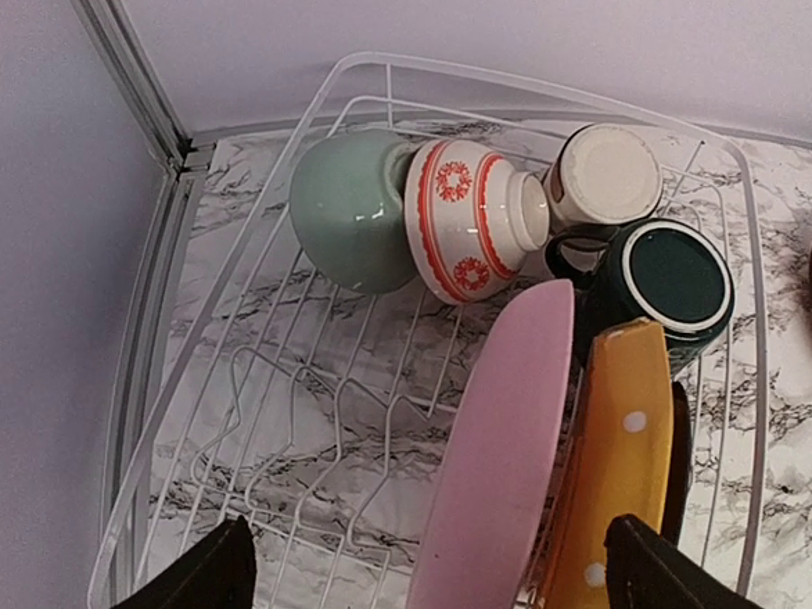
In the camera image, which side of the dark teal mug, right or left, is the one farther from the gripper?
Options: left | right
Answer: right
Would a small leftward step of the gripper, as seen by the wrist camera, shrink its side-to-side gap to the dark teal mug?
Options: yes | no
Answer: no
